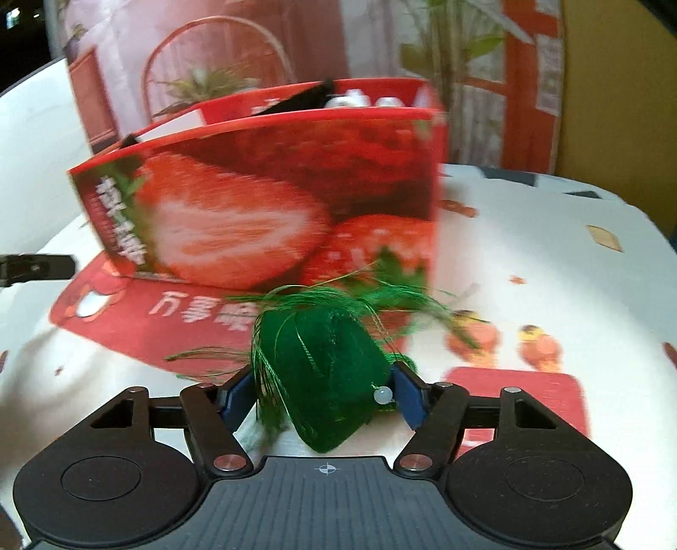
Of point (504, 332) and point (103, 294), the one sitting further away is point (103, 294).
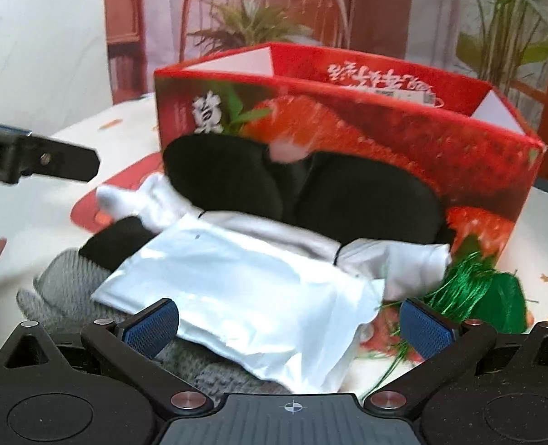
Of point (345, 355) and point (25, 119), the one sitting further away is point (25, 119).
